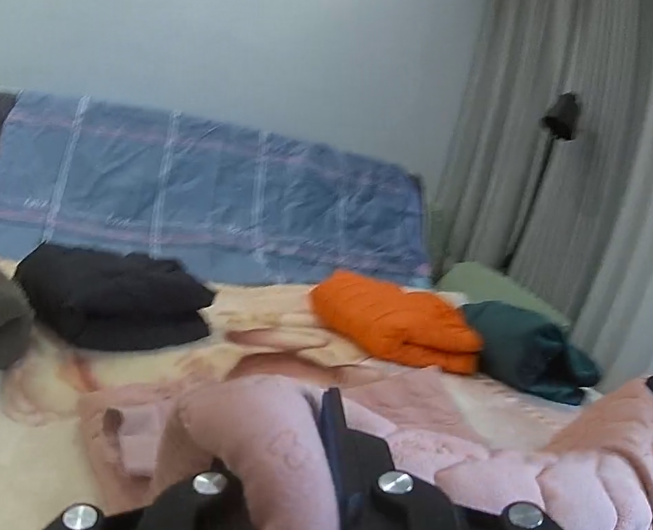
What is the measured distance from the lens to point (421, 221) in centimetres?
166.6

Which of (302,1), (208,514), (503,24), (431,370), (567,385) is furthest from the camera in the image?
(503,24)

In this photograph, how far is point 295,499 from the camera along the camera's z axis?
0.071 m

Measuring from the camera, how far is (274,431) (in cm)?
8.4

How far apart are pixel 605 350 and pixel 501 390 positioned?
88.2 centimetres

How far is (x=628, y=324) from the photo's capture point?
1.166 meters

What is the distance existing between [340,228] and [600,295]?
97.3 centimetres

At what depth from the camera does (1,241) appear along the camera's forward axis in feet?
2.819

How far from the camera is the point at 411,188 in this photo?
1.692m

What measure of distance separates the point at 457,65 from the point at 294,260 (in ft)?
4.283

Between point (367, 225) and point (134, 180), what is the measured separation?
81.9 cm

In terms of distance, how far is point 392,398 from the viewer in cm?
51.6

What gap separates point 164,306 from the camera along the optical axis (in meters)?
0.548

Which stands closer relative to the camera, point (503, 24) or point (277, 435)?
point (277, 435)

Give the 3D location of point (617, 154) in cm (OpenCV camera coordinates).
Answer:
(102.1, -40.3, 119.5)

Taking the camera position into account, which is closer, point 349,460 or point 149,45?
point 349,460

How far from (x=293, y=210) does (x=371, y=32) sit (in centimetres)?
88.3

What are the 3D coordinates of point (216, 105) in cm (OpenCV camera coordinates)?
(-38.6, -58.0, 141.6)

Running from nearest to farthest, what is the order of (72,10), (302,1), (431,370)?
(431,370) < (72,10) < (302,1)

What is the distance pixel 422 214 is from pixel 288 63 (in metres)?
0.797

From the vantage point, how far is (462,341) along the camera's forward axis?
0.705 meters

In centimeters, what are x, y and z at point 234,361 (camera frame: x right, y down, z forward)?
(-12.6, 13.3, 56.4)

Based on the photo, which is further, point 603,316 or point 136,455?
point 603,316
